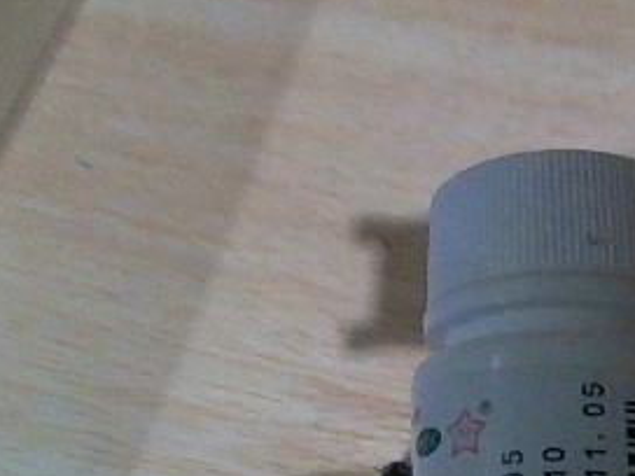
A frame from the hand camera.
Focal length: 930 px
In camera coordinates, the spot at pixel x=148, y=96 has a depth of 0.193 metres.
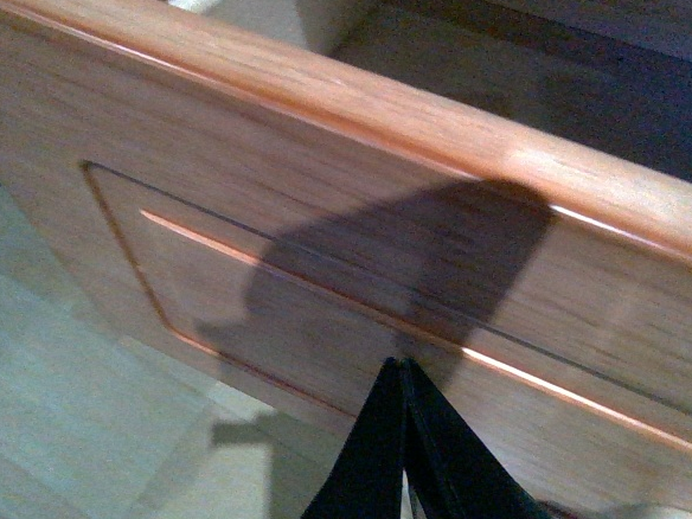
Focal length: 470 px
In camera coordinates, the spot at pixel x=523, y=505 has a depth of 0.061 metres.
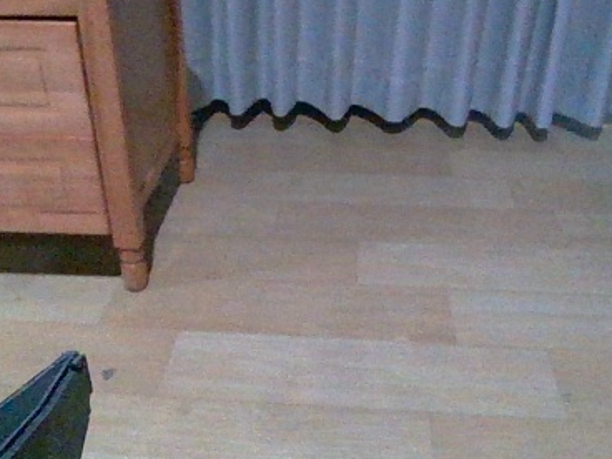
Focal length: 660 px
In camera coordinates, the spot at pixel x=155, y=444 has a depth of 0.757 metres.
